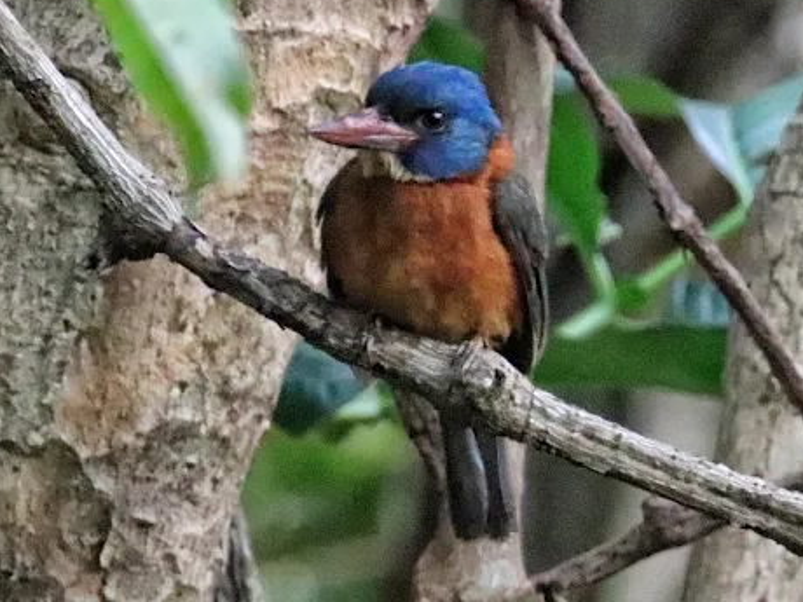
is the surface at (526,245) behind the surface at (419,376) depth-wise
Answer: yep
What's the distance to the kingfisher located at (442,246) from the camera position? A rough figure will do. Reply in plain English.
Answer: About 1.3 m.
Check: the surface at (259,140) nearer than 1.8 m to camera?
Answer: yep
